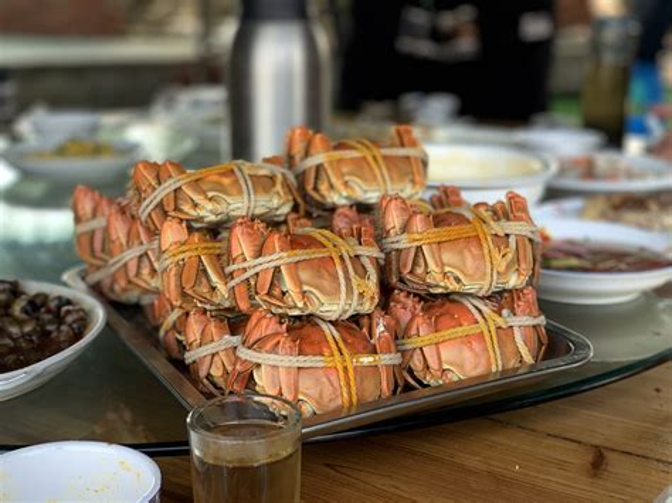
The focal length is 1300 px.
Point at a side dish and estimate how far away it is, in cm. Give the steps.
Pixel: (604, 169)
Edges: (560, 166), (662, 173)
Apparent size = sqrt((662 - 560)^2 + (173 - 166)^2) = 102 px
Physical size ≈ 12.5 cm
Distance = focal length * physical size / apparent size = 1300 * 12.5 / 102 = 159.3 cm
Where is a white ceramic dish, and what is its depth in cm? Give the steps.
Pixel: (488, 170)
Edges: (430, 166), (552, 176)
Apparent size = sqrt((552 - 430)^2 + (176 - 166)^2) = 122 px
Physical size ≈ 12.8 cm
Distance = focal length * physical size / apparent size = 1300 * 12.8 / 122 = 136.4 cm
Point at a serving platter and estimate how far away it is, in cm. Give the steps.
Pixel: (356, 415)
Edges: (63, 279), (581, 364)
Apparent size = sqrt((581 - 63)^2 + (364 - 279)^2) = 525 px
Physical size ≈ 34.1 cm
Distance = focal length * physical size / apparent size = 1300 * 34.1 / 525 = 84.4 cm
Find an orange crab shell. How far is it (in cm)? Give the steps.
Pixel: (312, 379)
Edges: (238, 356), (393, 370)
Apparent size = sqrt((393 - 238)^2 + (370 - 356)^2) = 156 px
Physical size ≈ 9.6 cm
Distance = focal length * physical size / apparent size = 1300 * 9.6 / 156 = 80.0 cm
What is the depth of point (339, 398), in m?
0.802
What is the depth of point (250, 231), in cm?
81.4
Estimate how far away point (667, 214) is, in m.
1.306
